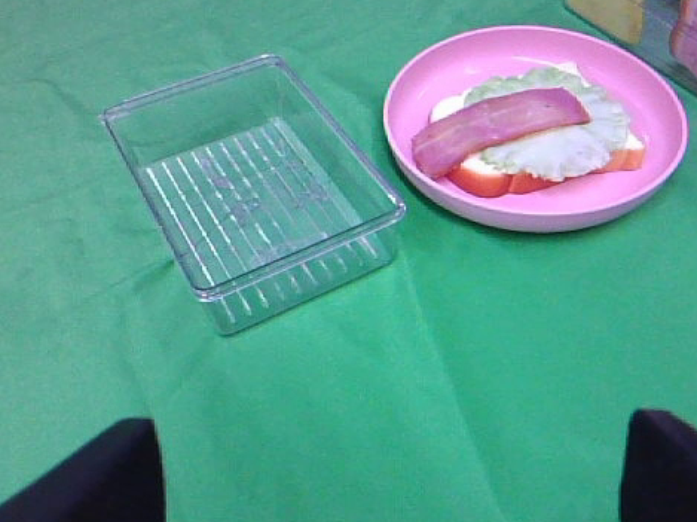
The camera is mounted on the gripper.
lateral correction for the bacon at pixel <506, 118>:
Right
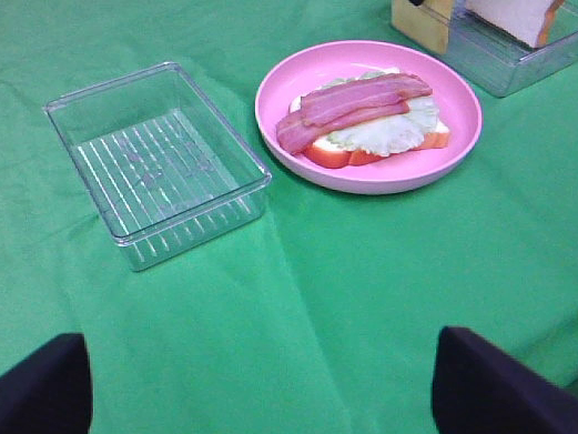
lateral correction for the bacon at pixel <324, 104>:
Right
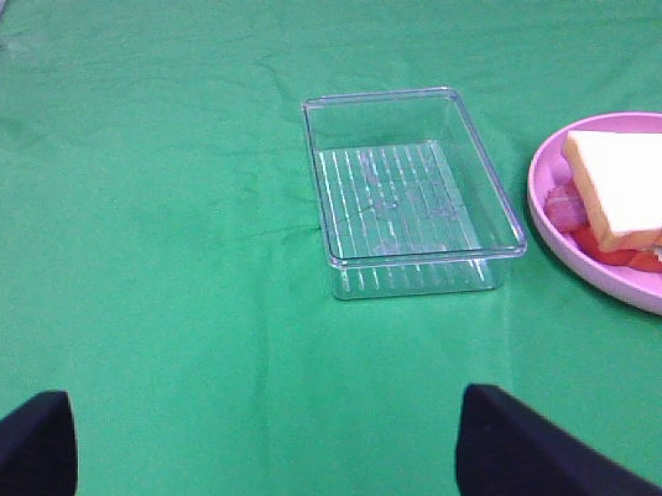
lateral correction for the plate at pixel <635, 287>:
Right
